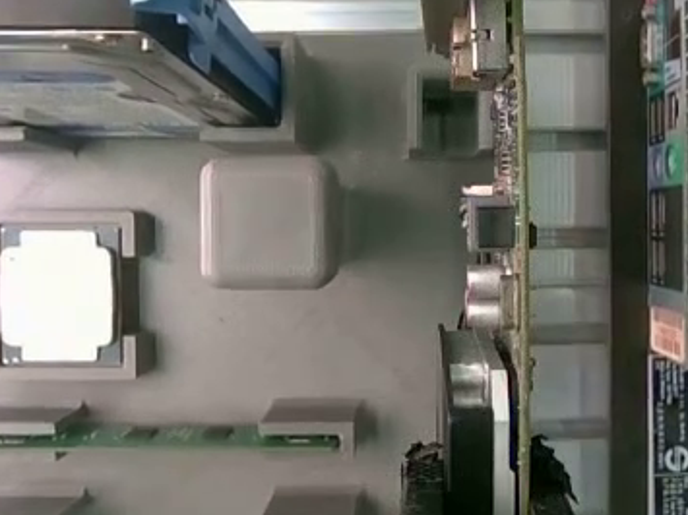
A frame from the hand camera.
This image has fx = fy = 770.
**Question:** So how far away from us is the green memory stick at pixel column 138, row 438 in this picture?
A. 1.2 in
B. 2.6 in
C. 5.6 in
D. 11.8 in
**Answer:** D.

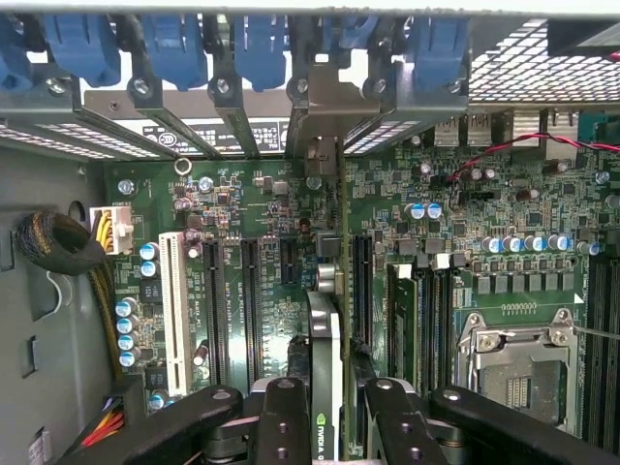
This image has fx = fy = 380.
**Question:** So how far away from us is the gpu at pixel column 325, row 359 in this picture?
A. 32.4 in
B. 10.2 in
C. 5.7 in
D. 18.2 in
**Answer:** C.

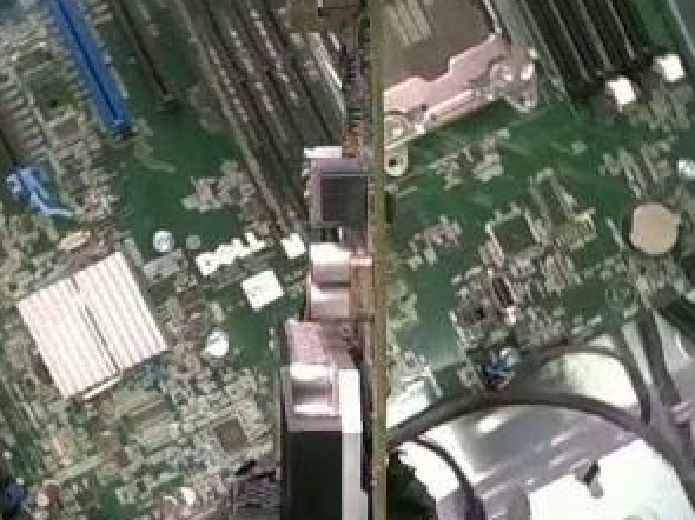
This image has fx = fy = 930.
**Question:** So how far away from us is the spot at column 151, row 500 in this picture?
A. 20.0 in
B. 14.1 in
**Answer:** B.

